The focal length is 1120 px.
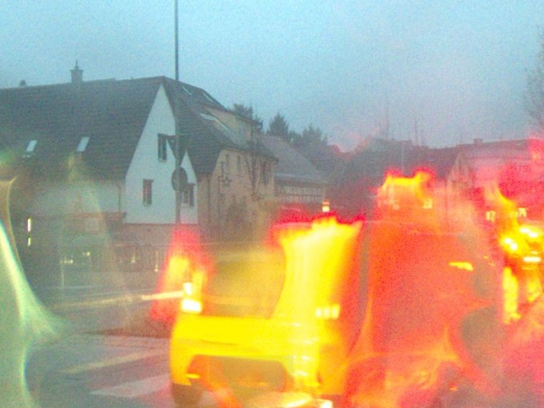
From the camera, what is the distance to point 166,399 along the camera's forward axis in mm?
10752

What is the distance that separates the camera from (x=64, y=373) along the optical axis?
40.9 ft

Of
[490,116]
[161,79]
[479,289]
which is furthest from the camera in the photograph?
[161,79]

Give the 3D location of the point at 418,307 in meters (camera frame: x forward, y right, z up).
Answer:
(21.41, 2.74, -1.86)

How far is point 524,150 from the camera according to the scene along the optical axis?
26.3 m

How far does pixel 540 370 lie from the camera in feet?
44.2

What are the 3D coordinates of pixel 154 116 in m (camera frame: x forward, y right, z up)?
(60.36, -6.35, 4.53)

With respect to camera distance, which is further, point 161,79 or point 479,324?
point 161,79

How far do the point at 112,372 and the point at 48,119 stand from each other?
5075 centimetres

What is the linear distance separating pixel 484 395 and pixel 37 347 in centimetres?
629

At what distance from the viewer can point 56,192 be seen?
58.9 metres

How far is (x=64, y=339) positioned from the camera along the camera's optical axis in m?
16.0

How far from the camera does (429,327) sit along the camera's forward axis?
70.2 ft

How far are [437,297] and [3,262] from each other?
989 cm

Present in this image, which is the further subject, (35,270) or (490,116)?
(35,270)

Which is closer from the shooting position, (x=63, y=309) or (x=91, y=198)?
(x=63, y=309)

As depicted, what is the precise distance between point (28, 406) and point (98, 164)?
4867cm

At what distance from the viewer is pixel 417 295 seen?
21450 mm

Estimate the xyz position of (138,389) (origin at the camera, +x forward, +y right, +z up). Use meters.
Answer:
(11.47, -1.38, -1.83)

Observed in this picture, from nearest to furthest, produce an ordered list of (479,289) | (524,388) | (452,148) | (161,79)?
(524,388), (479,289), (161,79), (452,148)

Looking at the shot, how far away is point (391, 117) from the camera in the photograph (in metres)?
51.5

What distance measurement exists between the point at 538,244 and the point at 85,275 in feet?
64.7

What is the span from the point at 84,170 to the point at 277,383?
4989 centimetres
